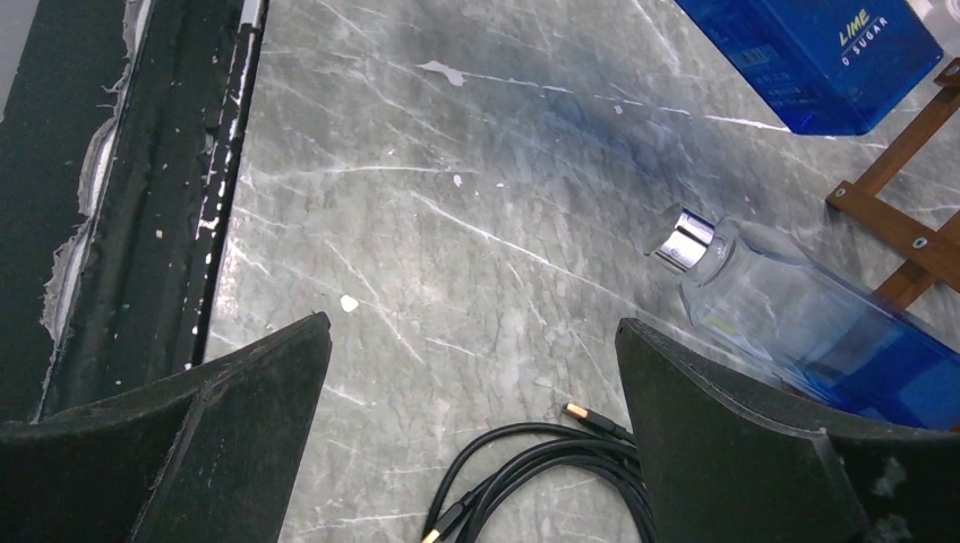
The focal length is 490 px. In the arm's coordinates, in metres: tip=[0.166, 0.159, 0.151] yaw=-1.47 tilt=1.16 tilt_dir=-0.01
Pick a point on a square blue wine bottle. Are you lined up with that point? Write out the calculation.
Square blue wine bottle: pixel (831, 57)
Going straight down, the gripper lands at: (421, 369)
Offset right in the picture ≈ 0.193 m
Offset up in the picture ≈ 0.150 m
Picture right, in the arm's axes = (cos(yaw), sin(yaw)) = (cos(-1.47), sin(-1.47)) = (0.101, -0.995)
Picture up, in the arm's axes = (-sin(yaw), cos(yaw)) = (0.995, 0.101)
Move = offset right × picture right + offset up × picture up = 0.193 × (0.101, -0.995) + 0.150 × (0.995, 0.101) = (0.169, -0.177) m
Goal = tip + move = (0.166, 0.159) + (0.169, -0.177) = (0.335, -0.018) m
Distance to move = √(0.169² + (-0.177)²) = 0.245 m
Lined up (within 0.02 m)? 0.245 ≥ 0.02, so no
